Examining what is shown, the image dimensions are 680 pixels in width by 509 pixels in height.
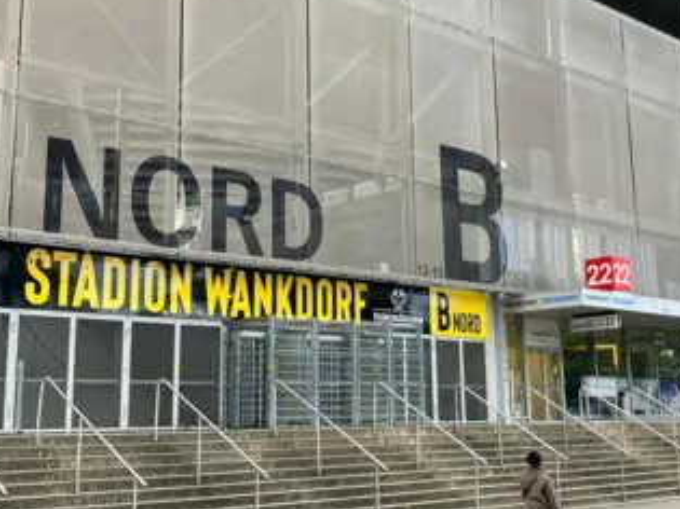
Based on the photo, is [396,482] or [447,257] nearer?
[396,482]

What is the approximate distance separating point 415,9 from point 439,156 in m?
3.31

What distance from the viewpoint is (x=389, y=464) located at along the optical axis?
57.8 feet

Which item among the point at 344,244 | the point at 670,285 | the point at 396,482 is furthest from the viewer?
the point at 670,285

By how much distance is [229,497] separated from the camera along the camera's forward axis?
14.5 metres

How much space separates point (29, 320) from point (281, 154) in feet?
18.0

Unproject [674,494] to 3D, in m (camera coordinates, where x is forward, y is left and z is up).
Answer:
(20.34, -6.26, -4.50)

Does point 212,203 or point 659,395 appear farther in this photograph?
point 659,395

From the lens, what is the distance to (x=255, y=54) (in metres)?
20.5

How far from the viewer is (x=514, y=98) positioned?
2535cm

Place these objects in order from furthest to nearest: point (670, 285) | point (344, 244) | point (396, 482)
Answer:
point (670, 285)
point (344, 244)
point (396, 482)

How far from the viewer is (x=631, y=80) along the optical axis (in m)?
28.8

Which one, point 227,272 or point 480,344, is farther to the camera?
point 480,344

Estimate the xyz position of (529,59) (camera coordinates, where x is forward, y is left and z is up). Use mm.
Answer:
(25945, -4614, 4745)

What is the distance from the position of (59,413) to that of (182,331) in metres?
2.49

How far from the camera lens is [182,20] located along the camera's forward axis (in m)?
19.6

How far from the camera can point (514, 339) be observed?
2508cm

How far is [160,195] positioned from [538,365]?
11.1m

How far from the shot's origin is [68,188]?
690 inches

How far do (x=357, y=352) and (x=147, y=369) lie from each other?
442cm

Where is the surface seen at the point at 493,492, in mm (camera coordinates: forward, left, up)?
(17793, -2491, -3847)

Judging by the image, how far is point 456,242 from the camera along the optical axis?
23.1 m

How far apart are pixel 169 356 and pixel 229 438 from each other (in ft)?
11.2
